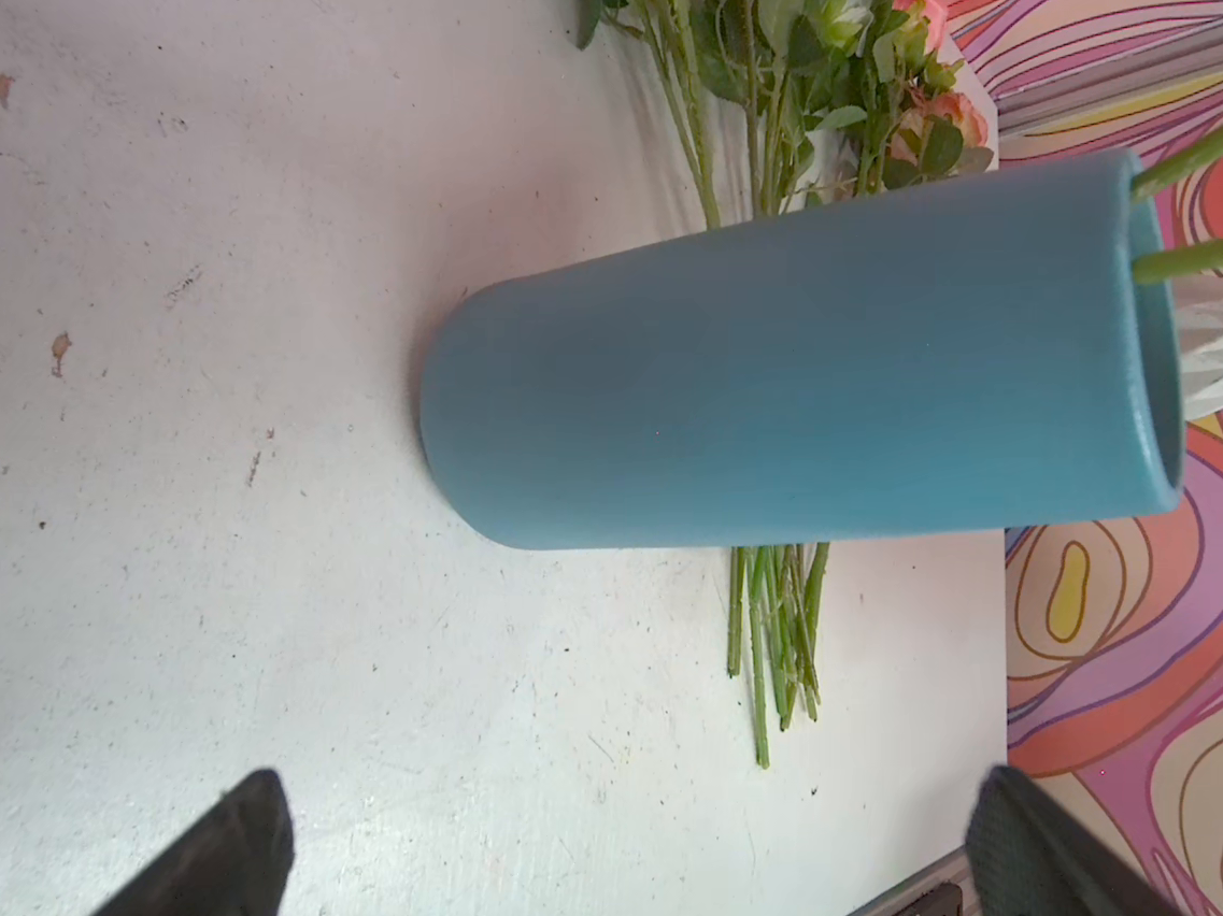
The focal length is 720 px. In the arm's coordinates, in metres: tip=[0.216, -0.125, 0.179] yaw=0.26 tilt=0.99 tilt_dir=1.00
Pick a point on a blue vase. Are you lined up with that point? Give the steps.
Blue vase: pixel (900, 363)
Going straight down, the gripper lands at: (193, 646)
Offset right in the image ≈ 0.072 m
Offset up in the image ≈ 0.064 m
Image right, in the arm's axes = (cos(yaw), sin(yaw)) = (cos(0.26), sin(0.26)) = (0.966, 0.257)
Image up, in the arm's axes = (-sin(yaw), cos(yaw)) = (-0.257, 0.966)
Move = offset right × image right + offset up × image up = 0.072 × (0.966, 0.257) + 0.064 × (-0.257, 0.966) = (0.053, 0.080) m
New position = tip + move = (0.216, -0.125) + (0.053, 0.080) = (0.269, -0.045) m
Distance to move = √(0.053² + 0.080²) = 0.096 m
Lined up (within 0.02 m)? 0.096 ≥ 0.02, so no
